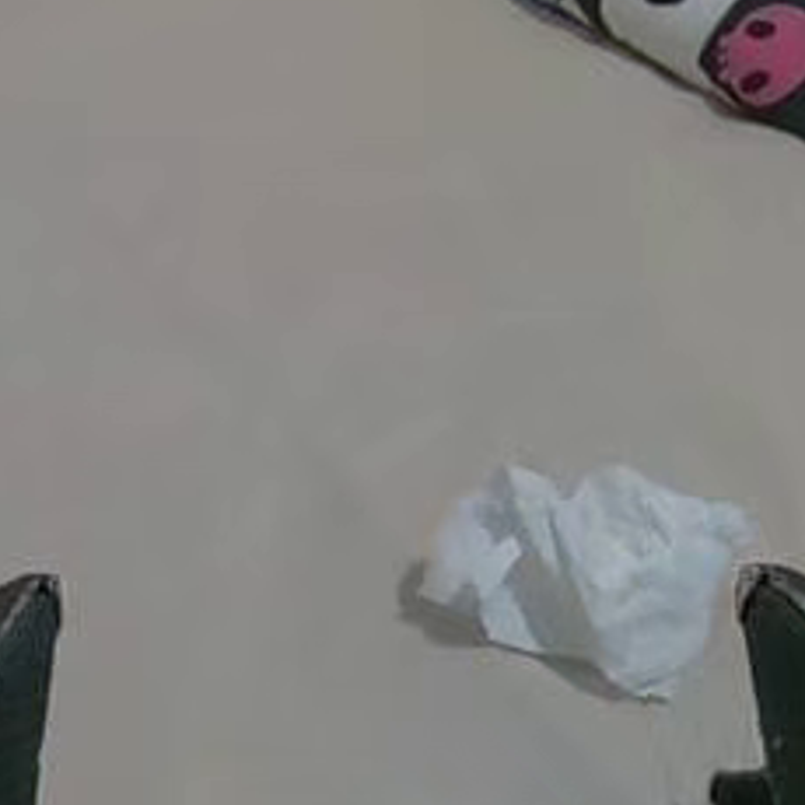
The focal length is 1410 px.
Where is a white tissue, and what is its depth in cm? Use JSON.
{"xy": [607, 572], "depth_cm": 28.9}
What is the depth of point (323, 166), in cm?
49.3
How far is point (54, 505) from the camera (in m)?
0.310
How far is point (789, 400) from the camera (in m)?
0.386
